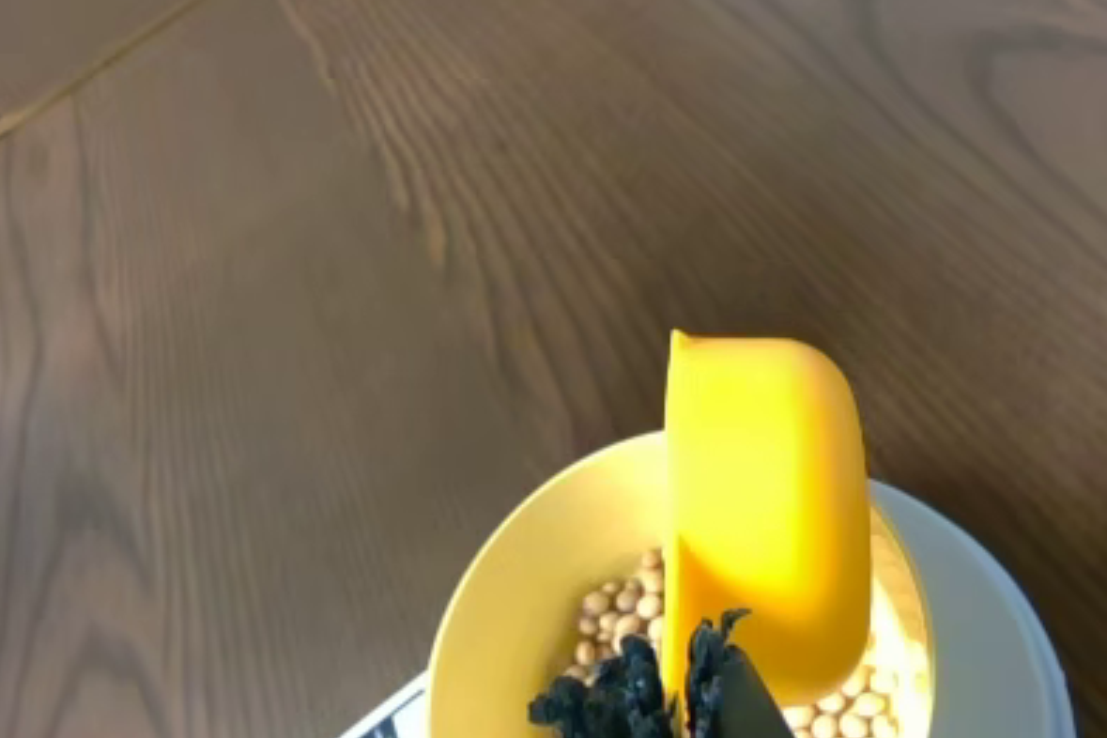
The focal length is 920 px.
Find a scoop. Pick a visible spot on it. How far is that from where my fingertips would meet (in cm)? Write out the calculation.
Where the fingertips would meet: pixel (645, 736), depth ~ 9.5 cm
Scoop: pixel (764, 505), depth ~ 13.0 cm
Forward = object depth - fingertip depth = 13.0 - 9.5 = 3.5 cm
Right of the fingertips ~ 1.7 cm
Down from the fingertips ~ -2.0 cm
Total distance = sqrt(forward**2 + right**2 + down**2) = sqrt(3.5**2 + 1.7**2 + (-2.0)**2) = 4.4 cm
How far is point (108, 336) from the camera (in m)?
0.527
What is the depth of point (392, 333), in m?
0.433
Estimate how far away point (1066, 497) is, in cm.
27.3
